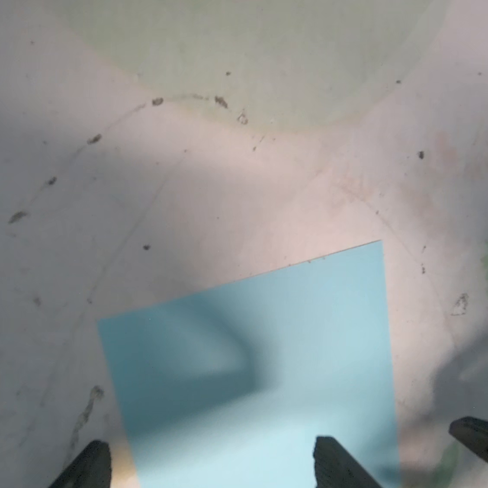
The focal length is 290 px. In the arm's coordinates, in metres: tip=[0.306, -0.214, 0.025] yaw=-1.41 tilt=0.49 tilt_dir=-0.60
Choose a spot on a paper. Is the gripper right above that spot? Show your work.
Paper: pixel (252, 366)
Going straight down, the gripper lands at: (200, 420)
Error right in the picture ≈ 0.021 m
Error up in the picture ≈ 0.016 m
Picture right, in the arm's axes = (cos(yaw), sin(yaw)) = (cos(-1.41), sin(-1.41)) = (0.160, -0.987)
Picture up, in the arm's axes = (-sin(yaw), cos(yaw)) = (0.987, 0.160)
Move = error right * picture right + error up * picture up = 0.021 * (0.160, -0.987) + 0.016 * (0.987, 0.160) = (0.019, -0.018) m
Target = tip + move = (0.306, -0.214) + (0.019, -0.018) = (0.325, -0.232) m
Length of the move = sqrt(0.019^2 + (-0.018)^2) = 0.026 m
Lined up (within 0.02 m)? 0.026 >= 0.02, so no
